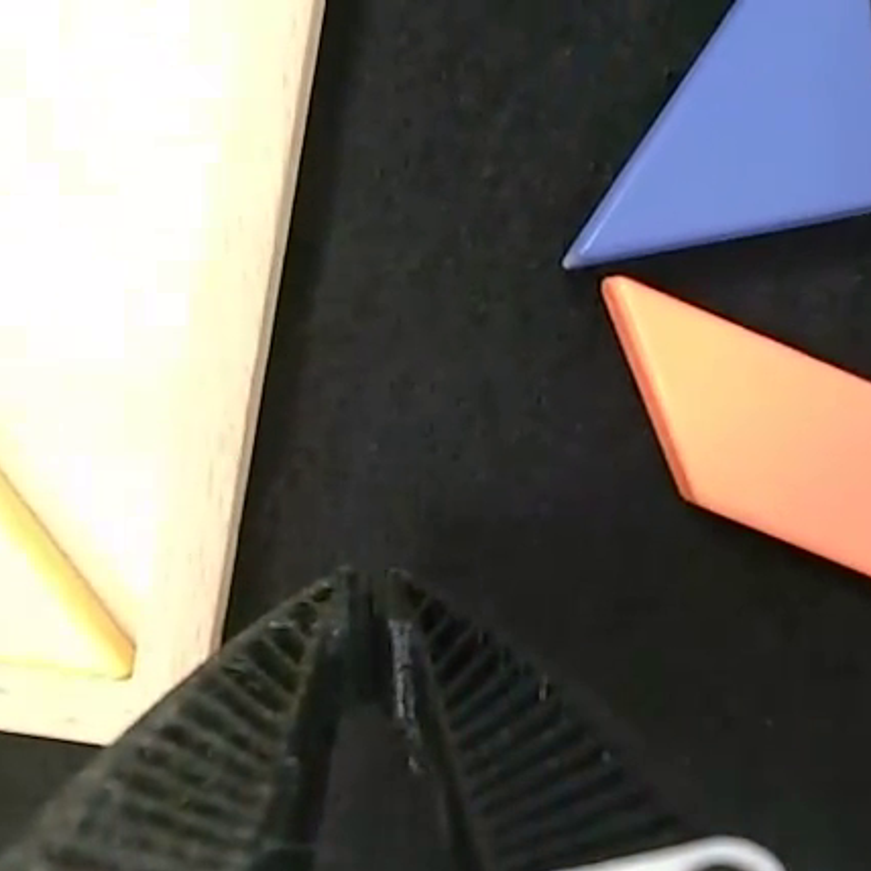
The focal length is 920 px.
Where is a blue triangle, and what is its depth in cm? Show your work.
Pixel: (772, 137)
Edge pixels: (703, 52), (736, 236)
Size in pixels = √((736 - 703)² + (236 - 52)²) = 187 px
Physical size ≈ 2.6 cm
Distance = focal length × physical size / size in pixels = 920 × 2.6 / 187 = 12.8 cm
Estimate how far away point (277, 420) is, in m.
0.140
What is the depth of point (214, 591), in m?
0.138
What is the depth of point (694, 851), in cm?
7.9
